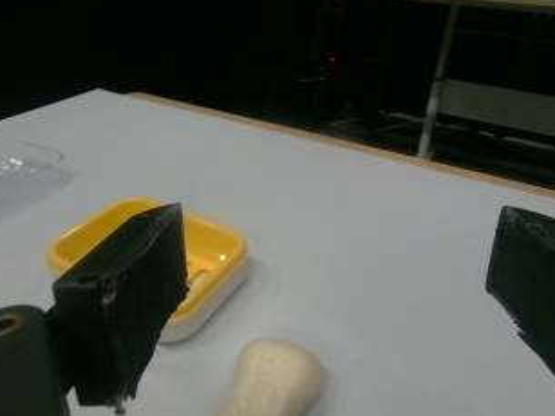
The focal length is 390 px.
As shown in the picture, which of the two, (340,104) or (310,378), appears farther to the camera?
(340,104)

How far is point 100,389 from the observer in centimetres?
6.8

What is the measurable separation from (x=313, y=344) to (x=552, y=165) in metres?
2.06

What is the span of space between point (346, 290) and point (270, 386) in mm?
119

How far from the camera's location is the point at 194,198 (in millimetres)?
414

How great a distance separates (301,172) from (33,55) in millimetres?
1045

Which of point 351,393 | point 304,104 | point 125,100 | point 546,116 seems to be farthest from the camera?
point 304,104

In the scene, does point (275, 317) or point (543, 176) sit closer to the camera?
point (275, 317)

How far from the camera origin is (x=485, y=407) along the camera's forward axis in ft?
0.74

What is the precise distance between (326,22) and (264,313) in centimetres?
183.0

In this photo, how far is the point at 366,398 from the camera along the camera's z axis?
231mm

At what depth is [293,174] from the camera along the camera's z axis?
45.6 centimetres

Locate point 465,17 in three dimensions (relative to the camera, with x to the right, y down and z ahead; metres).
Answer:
(0.841, -0.853, 1.706)

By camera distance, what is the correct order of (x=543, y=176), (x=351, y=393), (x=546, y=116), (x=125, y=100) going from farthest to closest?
(x=543, y=176)
(x=546, y=116)
(x=125, y=100)
(x=351, y=393)

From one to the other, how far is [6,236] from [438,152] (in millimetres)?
1906

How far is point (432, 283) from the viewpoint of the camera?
1.018 feet

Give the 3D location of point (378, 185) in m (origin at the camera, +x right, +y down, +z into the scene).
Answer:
(0.114, -0.025, 0.436)

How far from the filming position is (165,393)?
235mm

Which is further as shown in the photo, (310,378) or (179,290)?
(310,378)

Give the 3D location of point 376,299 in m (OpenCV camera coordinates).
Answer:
(0.076, 0.070, 0.296)

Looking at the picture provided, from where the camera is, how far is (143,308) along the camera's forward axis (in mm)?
73

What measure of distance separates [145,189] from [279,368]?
10.97 inches

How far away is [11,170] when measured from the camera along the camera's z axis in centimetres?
45.7
